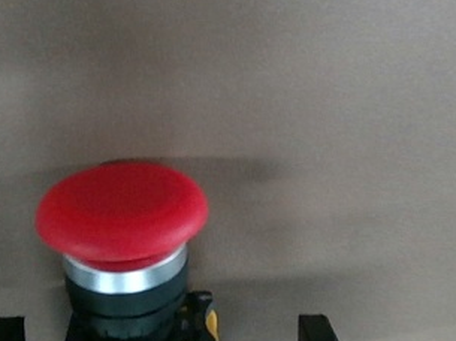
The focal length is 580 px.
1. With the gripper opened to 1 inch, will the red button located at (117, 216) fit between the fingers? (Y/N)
N
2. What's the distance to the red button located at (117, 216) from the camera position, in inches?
Around 5.1 inches
